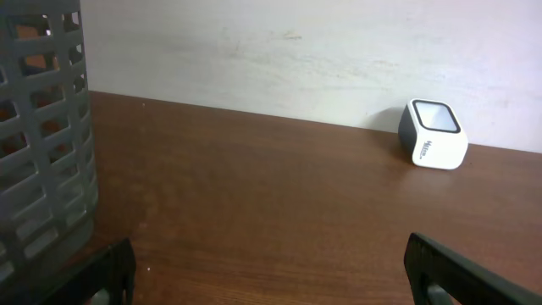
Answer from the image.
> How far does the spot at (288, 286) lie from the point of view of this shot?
Looks like 10.5 in.
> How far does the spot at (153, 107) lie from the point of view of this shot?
Looks like 23.9 in.
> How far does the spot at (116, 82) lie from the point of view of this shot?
Looks like 25.4 in.
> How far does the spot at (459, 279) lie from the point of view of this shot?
Looks like 2.7 in.
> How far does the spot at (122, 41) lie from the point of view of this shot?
Looks like 23.5 in.
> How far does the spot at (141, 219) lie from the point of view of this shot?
Looks like 12.7 in.
